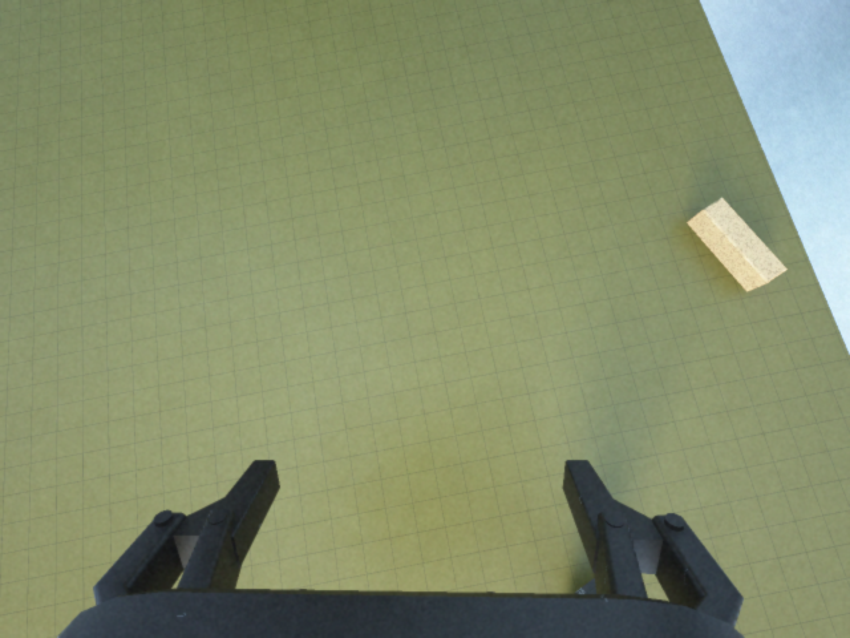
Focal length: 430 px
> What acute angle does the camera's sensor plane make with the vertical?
77 degrees.
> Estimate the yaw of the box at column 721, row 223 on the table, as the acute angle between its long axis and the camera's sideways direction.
57 degrees.
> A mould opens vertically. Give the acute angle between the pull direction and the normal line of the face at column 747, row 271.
89 degrees.
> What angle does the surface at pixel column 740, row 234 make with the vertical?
90 degrees.
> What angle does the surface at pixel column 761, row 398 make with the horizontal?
0 degrees.
